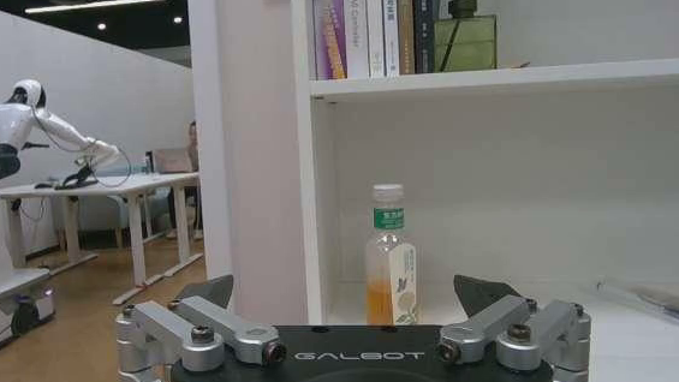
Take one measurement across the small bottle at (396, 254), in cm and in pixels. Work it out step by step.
Real size: about 6.5 cm
Edge pixels: (365, 255), (414, 254)
Size in the image = sqrt((414 - 365)^2 + (255 - 254)^2) = 49 px
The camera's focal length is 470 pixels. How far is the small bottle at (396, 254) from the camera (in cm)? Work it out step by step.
Depth = focal length * real size / size in the image = 470 * 6.5 / 49 = 62.3 cm
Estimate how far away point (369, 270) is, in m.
0.64
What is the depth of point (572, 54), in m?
0.78
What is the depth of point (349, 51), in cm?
65.4
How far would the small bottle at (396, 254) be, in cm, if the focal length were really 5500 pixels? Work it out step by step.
Depth = focal length * real size / size in the image = 5500 * 6.5 / 49 = 729.6 cm
